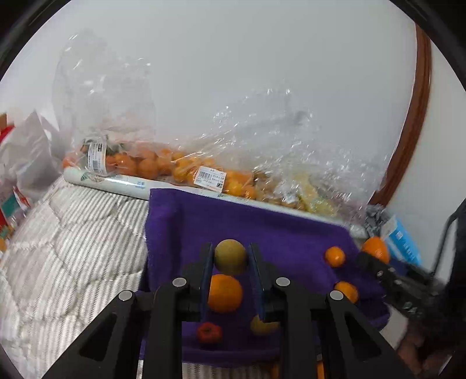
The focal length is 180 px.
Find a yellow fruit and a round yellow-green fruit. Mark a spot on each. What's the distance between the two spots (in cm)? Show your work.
Yellow fruit: pixel (262, 326), depth ~ 13.7 cm
Round yellow-green fruit: pixel (231, 256), depth ~ 11.1 cm
Gap in the image plane ~ 8.6 cm
Depth gap = 13.7 - 11.1 = 2.6 cm
Total distance = sqrt(gap in the image plane**2 + depth gap**2) = sqrt(8.6**2 + 2.6**2) = 9.0 cm
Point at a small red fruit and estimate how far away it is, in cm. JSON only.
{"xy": [209, 332], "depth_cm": 12.3}
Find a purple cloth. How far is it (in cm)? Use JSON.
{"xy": [285, 233], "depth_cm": 28.3}
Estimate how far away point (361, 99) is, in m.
0.332
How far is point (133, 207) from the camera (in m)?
0.250
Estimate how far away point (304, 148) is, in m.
0.349
